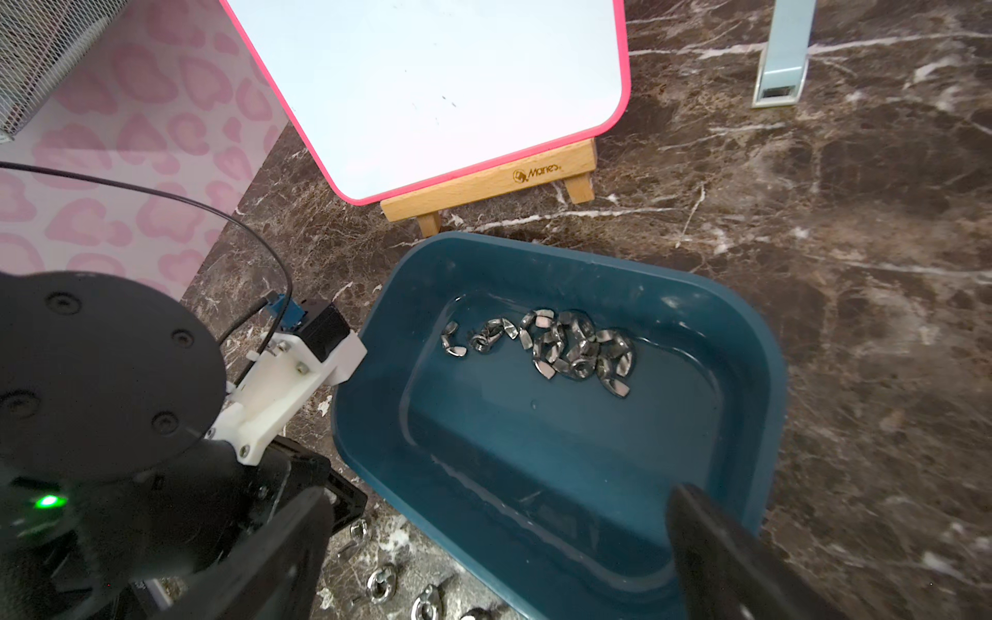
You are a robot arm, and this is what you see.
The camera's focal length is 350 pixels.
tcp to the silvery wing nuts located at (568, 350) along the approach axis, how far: 15.3 cm
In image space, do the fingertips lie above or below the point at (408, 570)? Above
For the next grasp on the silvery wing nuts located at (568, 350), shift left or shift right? Right
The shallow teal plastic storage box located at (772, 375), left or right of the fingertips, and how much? Right by 11.7 cm
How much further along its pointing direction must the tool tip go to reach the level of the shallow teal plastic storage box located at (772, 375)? 5.7 cm
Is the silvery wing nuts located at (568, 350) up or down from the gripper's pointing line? Down
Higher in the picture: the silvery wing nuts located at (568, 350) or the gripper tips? The silvery wing nuts located at (568, 350)
